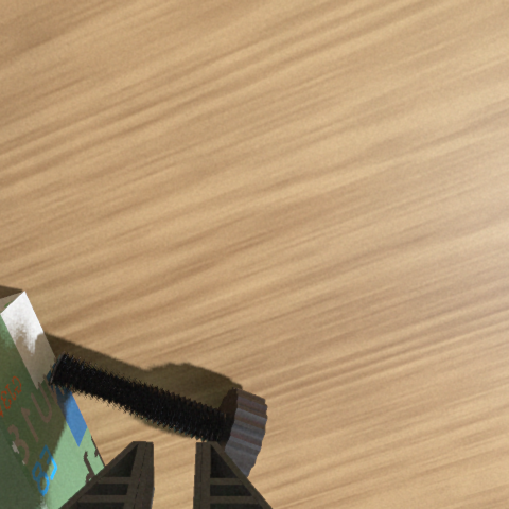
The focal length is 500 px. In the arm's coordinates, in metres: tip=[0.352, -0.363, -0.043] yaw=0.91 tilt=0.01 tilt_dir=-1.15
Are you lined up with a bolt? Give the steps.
Bolt: pixel (173, 410)
Going straight down, the gripper lands at: (179, 424)
Gap right in the image ≈ -0.002 m
Gap up in the image ≈ 0.004 m
Image right, in the arm's axes = (cos(yaw), sin(yaw)) = (cos(0.91), sin(0.91)) = (0.614, 0.790)
Image up, in the arm's axes = (-sin(yaw), cos(yaw)) = (-0.790, 0.614)
Move = gap right × image right + gap up × image up = -0.002 × (0.614, 0.790) + 0.004 × (-0.790, 0.614) = (-0.004, 0.001) m
Target = tip + move = (0.352, -0.363) + (-0.004, 0.001) = (0.348, -0.362) m
Length of the move = √((-0.004)² + 0.001²) = 0.004 m
Lined up (within 0.02 m)? 0.004 < 0.02, so yes
